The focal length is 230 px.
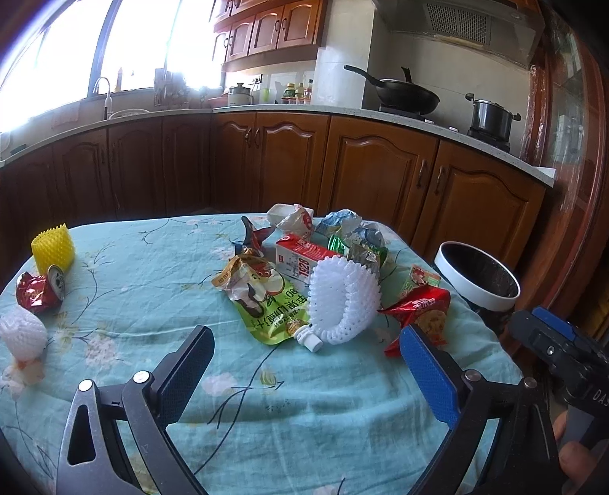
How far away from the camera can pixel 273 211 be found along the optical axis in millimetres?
515

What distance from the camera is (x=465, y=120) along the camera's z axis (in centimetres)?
105.5

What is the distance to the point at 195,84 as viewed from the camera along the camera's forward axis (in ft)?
4.591

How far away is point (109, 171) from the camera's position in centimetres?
100.8

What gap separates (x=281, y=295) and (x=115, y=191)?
4.857ft

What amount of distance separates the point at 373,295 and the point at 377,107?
142.0cm

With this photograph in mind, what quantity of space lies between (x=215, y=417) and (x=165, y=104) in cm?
205.0

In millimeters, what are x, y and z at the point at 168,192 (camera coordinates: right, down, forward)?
(-986, -467, 1454)

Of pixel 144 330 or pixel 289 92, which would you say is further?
pixel 289 92

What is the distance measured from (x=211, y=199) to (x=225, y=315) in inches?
68.30

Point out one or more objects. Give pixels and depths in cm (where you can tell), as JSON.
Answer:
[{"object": "black wok", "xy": [409, 97], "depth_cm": 89.1}, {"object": "pale counter", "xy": [289, 109], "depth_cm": 108.9}, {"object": "lidded steel pot", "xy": [491, 116]}, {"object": "floral teal cloth", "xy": [160, 274], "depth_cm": 33.6}, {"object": "bright window", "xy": [145, 42]}, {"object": "curved tap", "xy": [108, 101]}]

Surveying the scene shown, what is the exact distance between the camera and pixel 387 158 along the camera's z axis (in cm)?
91.7

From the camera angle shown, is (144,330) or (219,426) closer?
(219,426)

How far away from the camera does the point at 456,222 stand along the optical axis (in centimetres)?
83.5

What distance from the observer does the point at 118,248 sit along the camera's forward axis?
0.372m

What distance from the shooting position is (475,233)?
0.795 metres

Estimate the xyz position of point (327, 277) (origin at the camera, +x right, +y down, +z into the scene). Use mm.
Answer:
(24, 22, 262)

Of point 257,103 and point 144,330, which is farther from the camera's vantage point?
point 257,103
